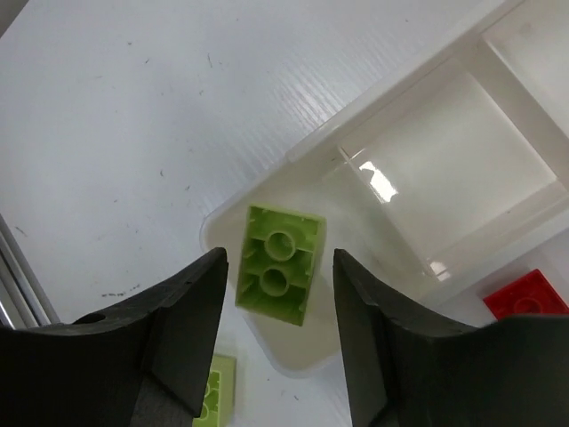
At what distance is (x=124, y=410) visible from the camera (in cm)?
6.5

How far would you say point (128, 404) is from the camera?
66 mm

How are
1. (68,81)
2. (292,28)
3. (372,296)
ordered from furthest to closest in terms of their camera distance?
(68,81), (292,28), (372,296)

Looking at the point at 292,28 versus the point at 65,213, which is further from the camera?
the point at 65,213

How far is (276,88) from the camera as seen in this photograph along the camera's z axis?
0.241 meters

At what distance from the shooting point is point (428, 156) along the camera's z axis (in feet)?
0.685

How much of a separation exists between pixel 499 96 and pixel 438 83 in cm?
3.4

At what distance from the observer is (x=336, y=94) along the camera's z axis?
0.229m

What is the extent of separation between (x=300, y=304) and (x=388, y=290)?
4.6 cm

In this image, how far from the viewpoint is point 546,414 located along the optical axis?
0.029 meters

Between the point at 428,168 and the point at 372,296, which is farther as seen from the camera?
the point at 428,168

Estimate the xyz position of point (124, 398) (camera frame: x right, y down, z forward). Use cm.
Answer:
(-3.1, 3.5, 6.4)

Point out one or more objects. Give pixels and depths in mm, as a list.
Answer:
- narrow white tray [444,169]: 206 mm
- lime green lego [280,262]: 133 mm

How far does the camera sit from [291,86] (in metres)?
0.238

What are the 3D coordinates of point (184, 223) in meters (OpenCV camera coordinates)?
(-0.081, 0.010, 0.263)

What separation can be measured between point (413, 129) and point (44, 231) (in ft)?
1.035

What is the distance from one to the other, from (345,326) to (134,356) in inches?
2.44

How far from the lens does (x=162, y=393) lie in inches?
3.00
